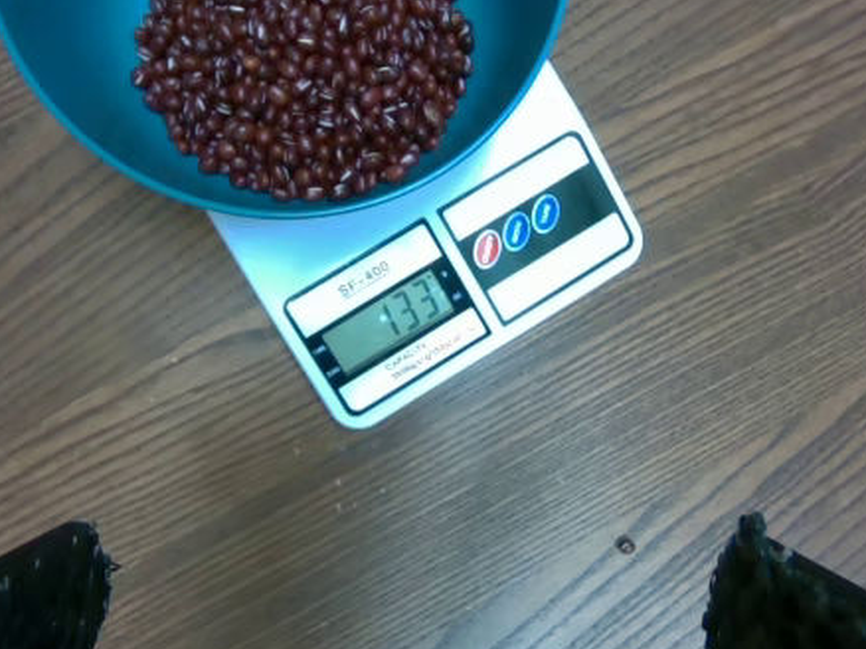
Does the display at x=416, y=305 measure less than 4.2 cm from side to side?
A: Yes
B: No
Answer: A: Yes
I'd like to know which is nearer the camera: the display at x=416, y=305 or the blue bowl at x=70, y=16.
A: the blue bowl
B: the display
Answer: A: the blue bowl
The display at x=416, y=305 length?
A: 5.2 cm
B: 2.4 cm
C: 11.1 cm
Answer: A: 5.2 cm
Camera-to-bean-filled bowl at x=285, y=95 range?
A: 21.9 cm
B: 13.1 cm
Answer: A: 21.9 cm
